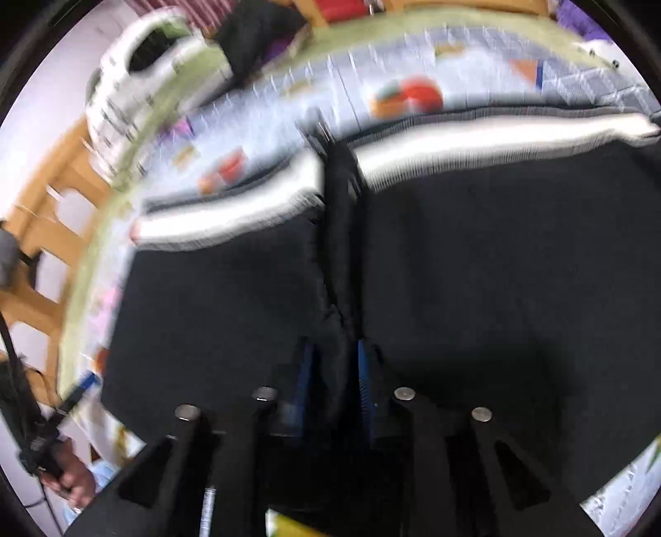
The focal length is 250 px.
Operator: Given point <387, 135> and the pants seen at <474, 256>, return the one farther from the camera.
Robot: Point <387, 135>
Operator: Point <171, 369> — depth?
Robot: 16.4 centimeters
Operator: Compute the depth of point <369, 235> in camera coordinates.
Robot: 15.2 centimeters
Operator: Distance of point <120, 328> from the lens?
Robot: 21.2 centimeters
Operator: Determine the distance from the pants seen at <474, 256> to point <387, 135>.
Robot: 12.0 centimeters
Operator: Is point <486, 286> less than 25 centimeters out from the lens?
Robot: Yes
